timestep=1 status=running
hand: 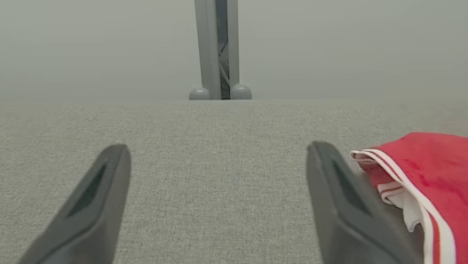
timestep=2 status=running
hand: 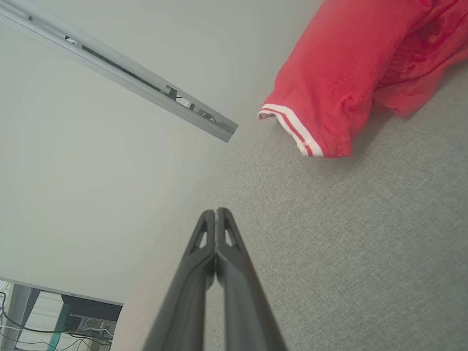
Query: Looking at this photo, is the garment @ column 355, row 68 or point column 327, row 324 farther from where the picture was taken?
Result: the garment @ column 355, row 68
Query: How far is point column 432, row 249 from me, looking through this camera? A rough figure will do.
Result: 151 mm
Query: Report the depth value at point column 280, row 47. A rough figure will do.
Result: 719 mm
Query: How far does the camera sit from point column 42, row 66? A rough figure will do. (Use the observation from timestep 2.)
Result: 612 mm
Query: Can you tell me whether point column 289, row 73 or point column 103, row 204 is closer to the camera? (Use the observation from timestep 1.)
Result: point column 103, row 204
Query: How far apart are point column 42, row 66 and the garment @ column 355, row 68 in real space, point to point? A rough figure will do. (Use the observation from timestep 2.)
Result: 761 mm
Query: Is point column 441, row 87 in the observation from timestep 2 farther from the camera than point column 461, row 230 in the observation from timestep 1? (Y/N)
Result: N
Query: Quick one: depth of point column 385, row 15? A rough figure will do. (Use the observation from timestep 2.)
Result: 204 mm
